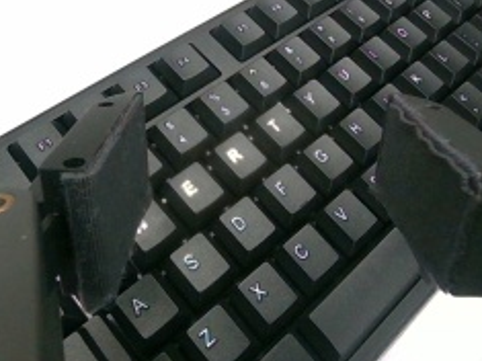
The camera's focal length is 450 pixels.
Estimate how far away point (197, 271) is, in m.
0.128
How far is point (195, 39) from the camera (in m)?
0.171
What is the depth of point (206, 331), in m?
0.121
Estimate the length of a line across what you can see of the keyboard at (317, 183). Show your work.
Actual size ≈ 13.3 cm
Edges: (221, 12), (400, 331)
Size in pixels = √((400 − 221)² + (331 − 12)²) = 366 px
